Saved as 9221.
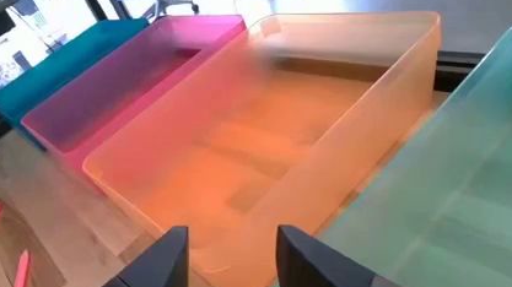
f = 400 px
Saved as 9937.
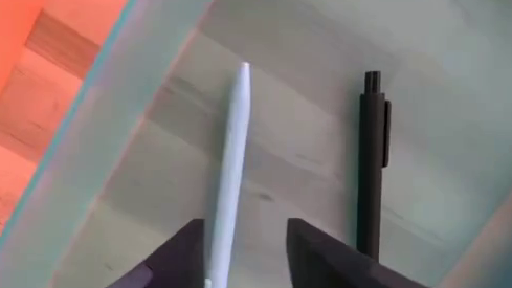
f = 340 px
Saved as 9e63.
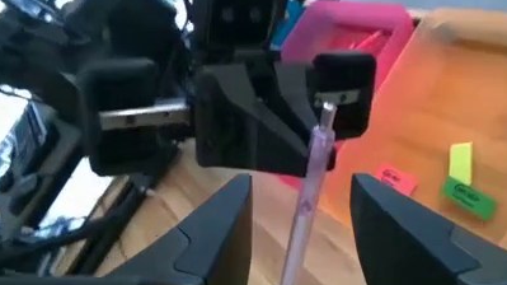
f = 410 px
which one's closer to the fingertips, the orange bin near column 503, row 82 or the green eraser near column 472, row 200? the green eraser
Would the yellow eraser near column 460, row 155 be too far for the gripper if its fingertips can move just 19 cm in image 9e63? yes
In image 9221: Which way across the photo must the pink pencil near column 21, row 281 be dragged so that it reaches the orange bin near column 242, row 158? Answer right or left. right
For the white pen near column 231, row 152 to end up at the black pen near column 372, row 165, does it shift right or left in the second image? right
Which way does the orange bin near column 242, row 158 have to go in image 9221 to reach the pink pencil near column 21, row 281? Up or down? down
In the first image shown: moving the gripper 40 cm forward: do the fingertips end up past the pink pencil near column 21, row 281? yes
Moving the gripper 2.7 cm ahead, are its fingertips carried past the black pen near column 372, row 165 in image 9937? no
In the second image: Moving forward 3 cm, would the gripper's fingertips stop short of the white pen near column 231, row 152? yes
